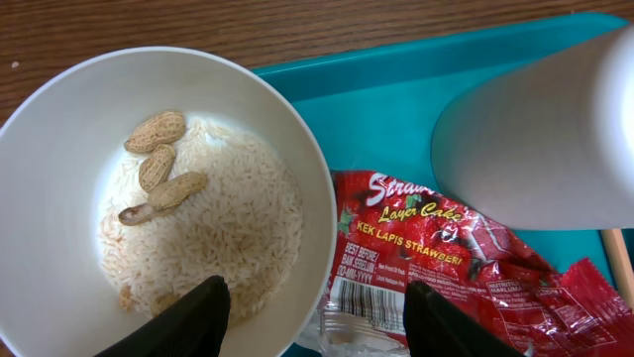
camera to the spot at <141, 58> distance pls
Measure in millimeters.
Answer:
111
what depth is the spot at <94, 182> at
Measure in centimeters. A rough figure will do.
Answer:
14
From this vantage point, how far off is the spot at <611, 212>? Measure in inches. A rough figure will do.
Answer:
4
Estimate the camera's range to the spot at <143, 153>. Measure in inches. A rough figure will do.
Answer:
6
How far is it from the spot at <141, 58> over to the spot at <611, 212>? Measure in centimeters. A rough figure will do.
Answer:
15
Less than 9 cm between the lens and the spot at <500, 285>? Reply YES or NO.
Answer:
NO.
